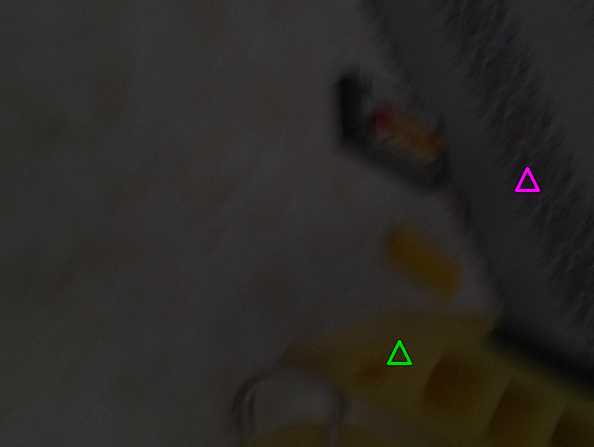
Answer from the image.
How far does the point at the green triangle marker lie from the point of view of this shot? 0.117 m
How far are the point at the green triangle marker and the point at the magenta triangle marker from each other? 0.615 m
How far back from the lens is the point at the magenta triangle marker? 0.683 m
